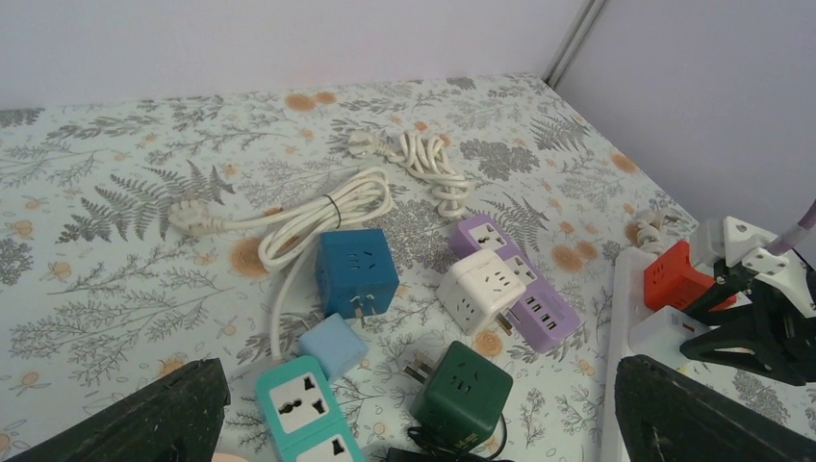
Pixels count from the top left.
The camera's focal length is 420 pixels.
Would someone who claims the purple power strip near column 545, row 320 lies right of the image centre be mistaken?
no

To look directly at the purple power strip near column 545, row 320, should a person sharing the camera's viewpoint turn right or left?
right

